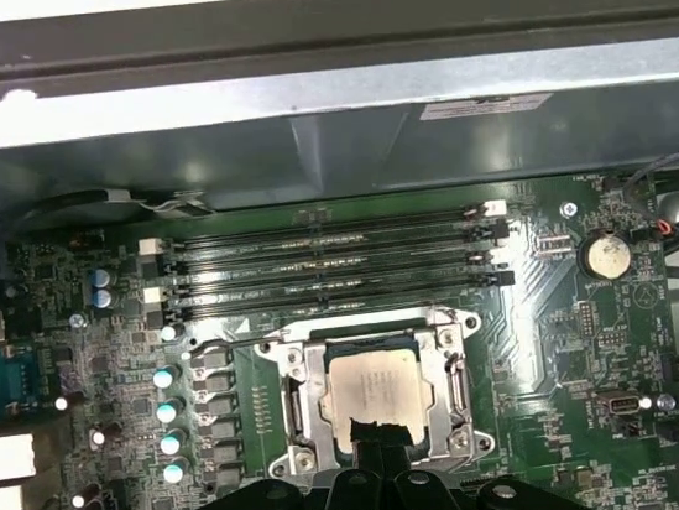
Input: Say whether pixel [668, 251] is located less than 40 cm from the camera that shot this.
Output: Yes
Input: what depth is pixel [602, 3] at
Answer in centimetres. A rough figure will do. Number only.
Output: 8
Input: Quick sanity check: the cpu at [377, 385] more than 9 cm out from the camera?
Output: Yes
Input: What's the depth of the round silver coin battery at [605, 253] in this frame? Answer in centimetres. A rough figure will do. Number only.
Output: 22
Input: Checking: how far is pixel [633, 135] from my camera right now? Answer in centimetres. A rough figure will do. Number only.
Output: 16
Input: Tell me the distance between the camera and pixel [402, 208]. Answer in centimetres. A rough figure will do. Number only.
Output: 22
Input: closer to camera: pixel [502, 115] or pixel [55, 100]?
Output: pixel [55, 100]
